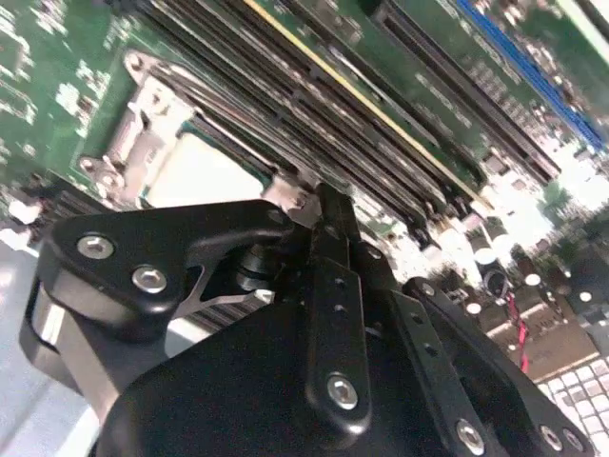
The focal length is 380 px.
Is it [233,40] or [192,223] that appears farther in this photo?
[233,40]

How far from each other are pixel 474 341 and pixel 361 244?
45 millimetres

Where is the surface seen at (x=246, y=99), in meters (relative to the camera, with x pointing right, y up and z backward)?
(-0.022, 0.049, -0.144)

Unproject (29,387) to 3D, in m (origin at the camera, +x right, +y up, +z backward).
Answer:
(-0.118, -0.070, -0.161)

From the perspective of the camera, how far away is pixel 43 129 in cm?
16.3

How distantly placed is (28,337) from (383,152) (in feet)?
0.42

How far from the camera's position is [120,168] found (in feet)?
0.54

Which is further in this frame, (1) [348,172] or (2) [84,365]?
(1) [348,172]

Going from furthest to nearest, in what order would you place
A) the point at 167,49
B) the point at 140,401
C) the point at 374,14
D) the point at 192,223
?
the point at 167,49
the point at 374,14
the point at 192,223
the point at 140,401

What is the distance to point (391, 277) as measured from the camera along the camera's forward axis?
0.374ft

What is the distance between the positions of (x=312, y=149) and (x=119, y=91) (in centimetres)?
8.1

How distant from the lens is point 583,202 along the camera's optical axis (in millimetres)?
156

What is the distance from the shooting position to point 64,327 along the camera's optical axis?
0.07m

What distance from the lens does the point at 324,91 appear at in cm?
13.8

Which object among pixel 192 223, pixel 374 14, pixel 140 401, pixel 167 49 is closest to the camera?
pixel 140 401

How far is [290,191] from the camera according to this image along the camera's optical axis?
0.16 metres

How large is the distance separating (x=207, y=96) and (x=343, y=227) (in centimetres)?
7.3

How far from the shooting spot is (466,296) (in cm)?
17.9

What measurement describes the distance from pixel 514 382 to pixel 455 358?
15 millimetres

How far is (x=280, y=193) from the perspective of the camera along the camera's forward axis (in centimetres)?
16.2

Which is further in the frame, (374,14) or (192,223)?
(374,14)

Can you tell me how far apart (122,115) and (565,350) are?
0.22 meters

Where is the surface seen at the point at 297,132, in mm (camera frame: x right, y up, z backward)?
(-2, 37, -150)
